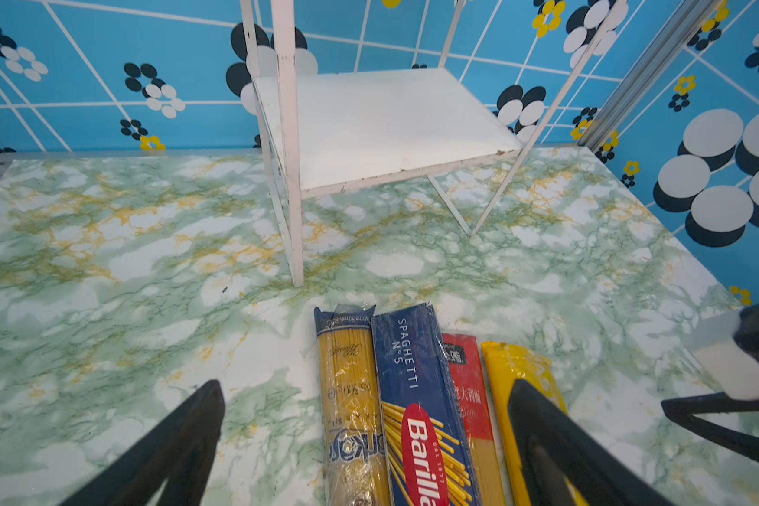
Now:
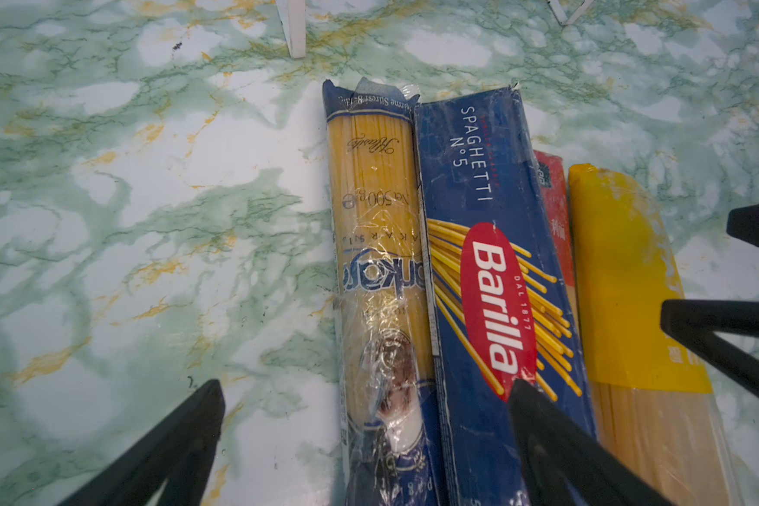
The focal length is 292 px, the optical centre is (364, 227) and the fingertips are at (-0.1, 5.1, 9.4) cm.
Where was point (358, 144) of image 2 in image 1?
[336, 351]
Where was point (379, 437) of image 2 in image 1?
out of view
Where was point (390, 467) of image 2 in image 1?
out of view
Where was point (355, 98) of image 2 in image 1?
[334, 319]
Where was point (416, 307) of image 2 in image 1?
[378, 471]
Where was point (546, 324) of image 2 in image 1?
[454, 477]
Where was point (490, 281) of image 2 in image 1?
[418, 448]
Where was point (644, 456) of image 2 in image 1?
out of view
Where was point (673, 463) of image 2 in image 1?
out of view
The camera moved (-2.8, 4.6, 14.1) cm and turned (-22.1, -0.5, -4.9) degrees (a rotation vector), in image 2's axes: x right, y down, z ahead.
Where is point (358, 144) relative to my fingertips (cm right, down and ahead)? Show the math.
Same point in image 1: (336, 351)
Lens distortion: small, but non-square pixels can throw off triangulation
Estimated depth: about 19.2 cm
Right of the camera: about -0.4 cm
Down from the camera: about -5.1 cm
Offset = (right, down, depth) - fingertips = (-0.4, -5.1, 19.2) - (-0.1, 5.1, 9.4) = (-0.3, -10.2, 9.8) cm
If I closed now, would that point be between the fingertips? no
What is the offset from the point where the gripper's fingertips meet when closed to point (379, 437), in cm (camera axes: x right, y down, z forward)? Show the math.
Same point in image 1: out of view, so can't triangulate
Estimated depth: about 15.0 cm
Right of the camera: about 0.7 cm
Down from the camera: about 10.1 cm
Offset = (right, down, depth) - fingertips = (0.7, 10.1, 15.0) - (-0.1, 5.1, 9.4) = (0.8, 5.0, 5.6) cm
If I closed now, would that point be between the fingertips? no
